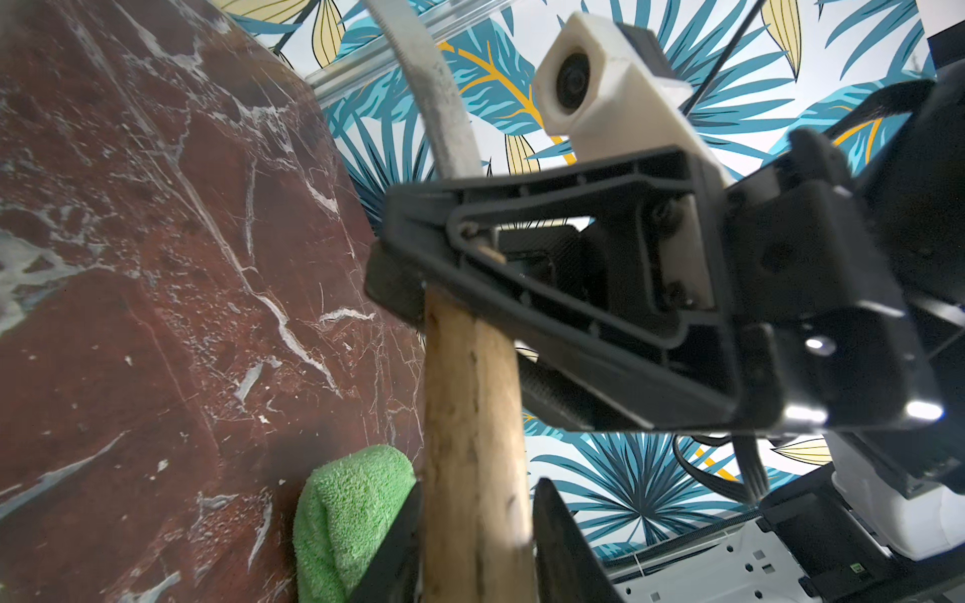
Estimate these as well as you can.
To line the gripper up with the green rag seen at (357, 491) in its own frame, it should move 3 in left and 4 in down.
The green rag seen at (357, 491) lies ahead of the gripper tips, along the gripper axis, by 3 in.
